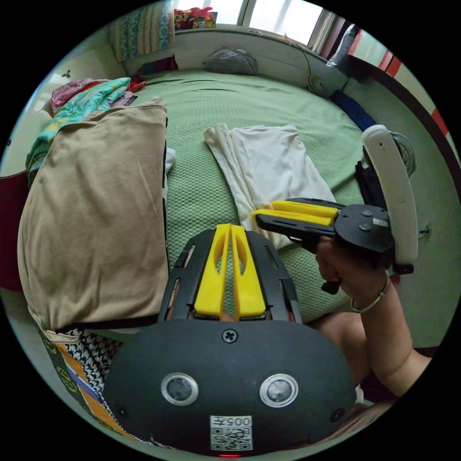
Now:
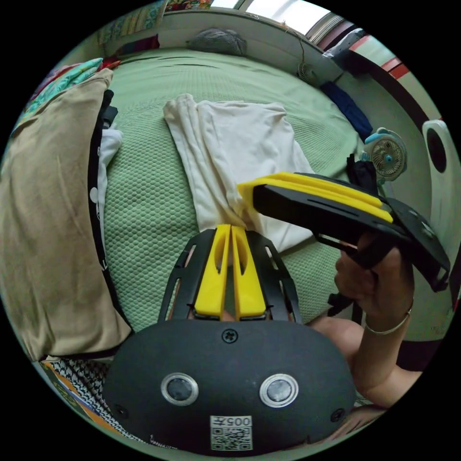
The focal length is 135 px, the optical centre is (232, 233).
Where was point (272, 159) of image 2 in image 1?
[290, 171]
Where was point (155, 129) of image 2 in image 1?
[200, 150]
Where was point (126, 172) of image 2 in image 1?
[182, 181]
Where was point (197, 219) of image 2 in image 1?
[238, 214]
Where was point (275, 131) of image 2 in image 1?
[290, 149]
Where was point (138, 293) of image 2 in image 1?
hidden
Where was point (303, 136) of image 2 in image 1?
[315, 150]
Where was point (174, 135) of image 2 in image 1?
[216, 156]
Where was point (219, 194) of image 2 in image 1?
[250, 200]
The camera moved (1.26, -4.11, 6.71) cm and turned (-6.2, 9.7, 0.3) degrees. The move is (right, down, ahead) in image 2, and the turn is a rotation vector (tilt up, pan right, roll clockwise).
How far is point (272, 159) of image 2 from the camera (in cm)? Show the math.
Match in image 1: (290, 171)
Lens distortion: too large to triangulate
Depth by eye ≈ 21.7 cm
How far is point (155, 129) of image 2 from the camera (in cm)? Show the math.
Match in image 1: (200, 150)
Lens distortion: too large to triangulate
Depth by eye ≈ 16.6 cm
